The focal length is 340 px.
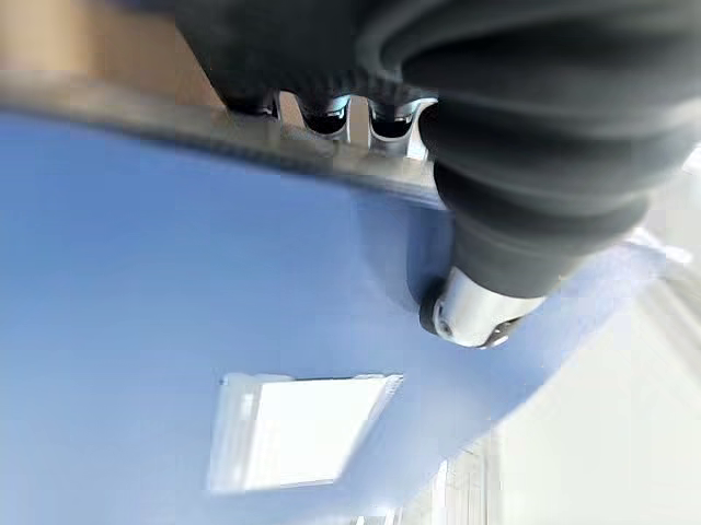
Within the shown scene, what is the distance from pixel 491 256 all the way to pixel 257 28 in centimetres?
6.0

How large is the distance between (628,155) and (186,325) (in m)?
0.105

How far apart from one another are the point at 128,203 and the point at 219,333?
0.044 m

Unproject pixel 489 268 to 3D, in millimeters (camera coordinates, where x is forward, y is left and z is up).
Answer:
(71, -27, 3)

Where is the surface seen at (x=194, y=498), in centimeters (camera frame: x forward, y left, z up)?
(17.2, 8.1, -10.8)

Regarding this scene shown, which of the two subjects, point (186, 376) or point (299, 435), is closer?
point (186, 376)

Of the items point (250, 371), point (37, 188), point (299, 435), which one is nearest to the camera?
point (37, 188)

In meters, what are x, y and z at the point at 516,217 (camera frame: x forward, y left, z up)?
(0.054, -0.025, 0.010)

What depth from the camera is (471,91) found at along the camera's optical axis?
0.046 metres

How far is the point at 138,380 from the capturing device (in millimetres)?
110

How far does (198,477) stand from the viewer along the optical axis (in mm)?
161

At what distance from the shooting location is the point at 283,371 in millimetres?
125

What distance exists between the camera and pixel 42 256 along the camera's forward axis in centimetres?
8.0

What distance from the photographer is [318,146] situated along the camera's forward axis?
0.085m

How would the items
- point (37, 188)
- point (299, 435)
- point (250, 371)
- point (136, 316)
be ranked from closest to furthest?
point (37, 188) → point (136, 316) → point (250, 371) → point (299, 435)

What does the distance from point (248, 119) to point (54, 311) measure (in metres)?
0.070

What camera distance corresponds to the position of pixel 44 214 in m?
0.075

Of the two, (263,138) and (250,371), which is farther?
(250,371)

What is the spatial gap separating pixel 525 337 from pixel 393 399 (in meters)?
0.064

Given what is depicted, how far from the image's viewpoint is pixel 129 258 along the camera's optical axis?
3.32 inches

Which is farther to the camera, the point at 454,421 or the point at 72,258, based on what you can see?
the point at 454,421

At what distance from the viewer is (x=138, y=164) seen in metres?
0.073

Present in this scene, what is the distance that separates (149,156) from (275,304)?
0.162ft
